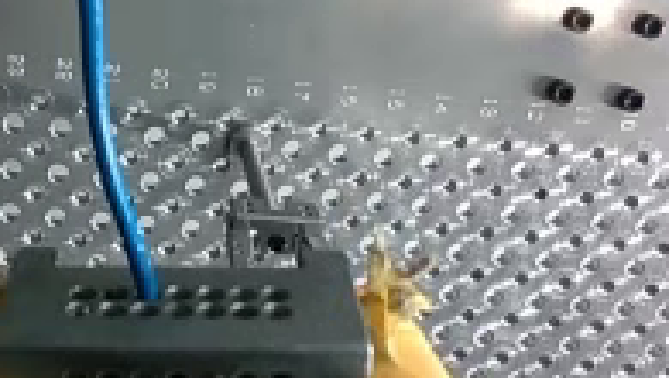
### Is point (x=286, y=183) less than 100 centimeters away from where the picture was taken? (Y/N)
Y

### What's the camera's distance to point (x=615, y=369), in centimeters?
55.6 centimeters

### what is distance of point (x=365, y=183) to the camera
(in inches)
19.5 inches

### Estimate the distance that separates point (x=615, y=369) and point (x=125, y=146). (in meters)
0.279 meters

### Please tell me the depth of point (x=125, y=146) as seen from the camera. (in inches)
18.4 inches

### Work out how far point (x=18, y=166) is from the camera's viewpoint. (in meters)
0.450 meters

